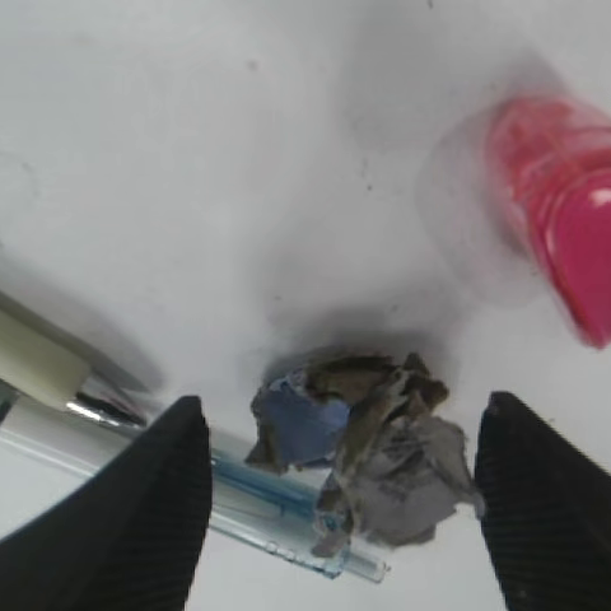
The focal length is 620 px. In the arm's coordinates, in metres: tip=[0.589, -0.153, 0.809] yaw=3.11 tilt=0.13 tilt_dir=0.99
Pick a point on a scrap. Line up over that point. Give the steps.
Scrap: at (362, 447)
Going straight down, the gripper lands at: (340, 412)
Error right in the image: about 0.004 m
Error up in the image: about 0.000 m
Image right, in the arm's axes = (cos(yaw), sin(yaw)) = (cos(3.11), sin(3.11)) = (-1.000, 0.032)
Image up, in the arm's axes = (-sin(yaw), cos(yaw)) = (-0.032, -1.000)
Move = error right * image right + error up * image up = 0.004 * (-1.000, 0.032) + 0.000 * (-0.032, -1.000) = (-0.004, 0.000) m
Goal = tip + move = (0.589, -0.153) + (-0.004, 0.000) = (0.585, -0.153) m
Length of the move = sqrt((-0.004)^2 + 0.000^2) = 0.004 m
Lined up already (within 0.02 m)? 0.004 < 0.02, so yes
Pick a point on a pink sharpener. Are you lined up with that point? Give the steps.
Pink sharpener: at (592, 236)
Going straight down, the gripper lands at: (340, 412)
Error right in the image: about 0.034 m
Error up in the image: about 0.046 m
Image right, in the arm's axes = (cos(yaw), sin(yaw)) = (cos(3.11), sin(3.11)) = (-1.000, 0.032)
Image up, in the arm's axes = (-sin(yaw), cos(yaw)) = (-0.032, -1.000)
Move = error right * image right + error up * image up = 0.034 * (-1.000, 0.032) + 0.046 * (-0.032, -1.000) = (-0.035, -0.045) m
Goal = tip + move = (0.589, -0.153) + (-0.035, -0.045) = (0.554, -0.198) m
Length of the move = sqrt((-0.035)^2 + (-0.045)^2) = 0.057 m
Lined up (within 0.02 m)? 0.057 >= 0.02, so no
